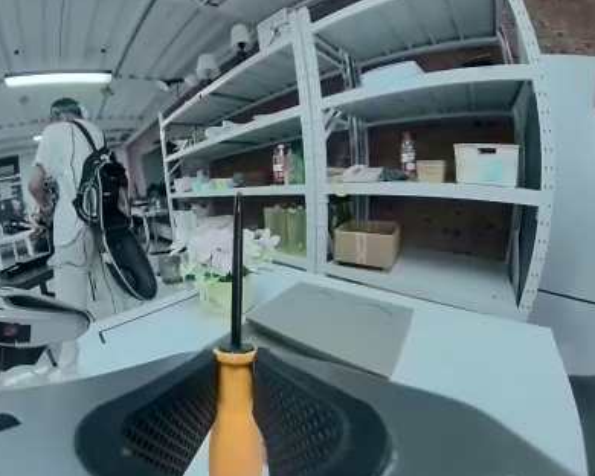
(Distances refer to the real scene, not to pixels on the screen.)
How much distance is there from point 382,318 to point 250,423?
1.093 feet

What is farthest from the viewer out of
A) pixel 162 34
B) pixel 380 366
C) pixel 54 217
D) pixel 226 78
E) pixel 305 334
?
pixel 162 34

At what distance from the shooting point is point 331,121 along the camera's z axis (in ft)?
4.103

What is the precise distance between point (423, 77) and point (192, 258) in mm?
1027

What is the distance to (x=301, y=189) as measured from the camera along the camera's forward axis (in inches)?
50.10

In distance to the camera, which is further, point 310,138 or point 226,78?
point 226,78

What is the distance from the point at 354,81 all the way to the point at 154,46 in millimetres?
2451

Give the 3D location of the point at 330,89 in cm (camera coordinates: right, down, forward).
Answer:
(29.5, -111.8, 163.1)

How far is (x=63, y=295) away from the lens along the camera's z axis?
748 millimetres

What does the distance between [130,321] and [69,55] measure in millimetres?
3352

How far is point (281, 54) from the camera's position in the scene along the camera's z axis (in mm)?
1203

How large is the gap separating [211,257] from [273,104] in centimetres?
203.7

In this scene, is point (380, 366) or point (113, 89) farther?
point (113, 89)

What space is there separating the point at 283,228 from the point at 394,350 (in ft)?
3.877

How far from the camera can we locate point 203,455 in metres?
0.176

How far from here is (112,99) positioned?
9.648 feet

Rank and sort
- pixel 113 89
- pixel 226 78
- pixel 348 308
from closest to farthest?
1. pixel 348 308
2. pixel 226 78
3. pixel 113 89

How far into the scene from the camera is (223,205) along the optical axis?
266.9 centimetres

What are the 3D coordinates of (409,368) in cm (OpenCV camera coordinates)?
(18.0, 19.5, 32.9)

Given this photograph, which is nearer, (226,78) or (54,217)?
(54,217)

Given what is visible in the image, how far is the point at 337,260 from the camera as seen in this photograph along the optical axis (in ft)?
3.890

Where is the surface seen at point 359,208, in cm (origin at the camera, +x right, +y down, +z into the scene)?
(44.0, -20.8, 167.3)

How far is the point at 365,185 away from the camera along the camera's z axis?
41.16 inches
